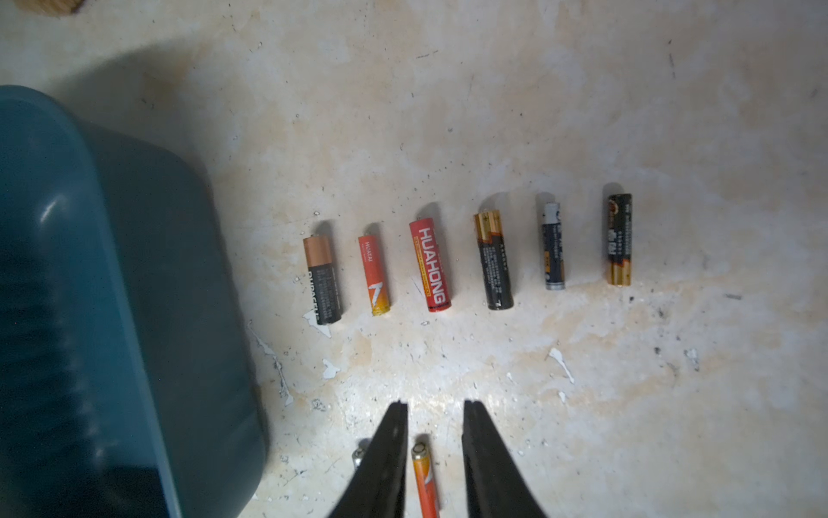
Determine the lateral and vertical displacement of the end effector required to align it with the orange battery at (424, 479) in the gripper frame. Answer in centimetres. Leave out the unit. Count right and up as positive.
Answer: (-0.4, -9.5)
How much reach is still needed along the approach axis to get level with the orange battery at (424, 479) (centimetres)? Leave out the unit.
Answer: 3.4
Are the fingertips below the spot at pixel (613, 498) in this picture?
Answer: no
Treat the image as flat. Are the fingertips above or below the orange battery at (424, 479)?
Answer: above
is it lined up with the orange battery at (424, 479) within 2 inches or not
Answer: no
